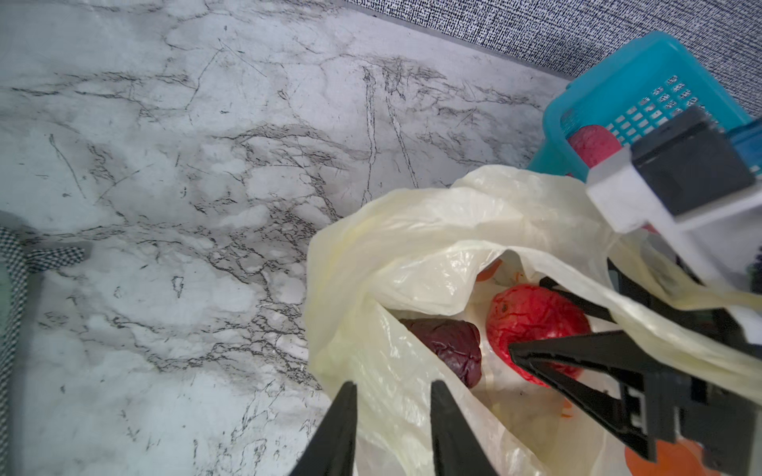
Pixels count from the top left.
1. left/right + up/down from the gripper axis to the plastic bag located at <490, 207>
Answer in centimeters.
5.8 to the right and 3.6 up
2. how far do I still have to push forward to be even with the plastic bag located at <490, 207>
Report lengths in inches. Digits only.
3.3
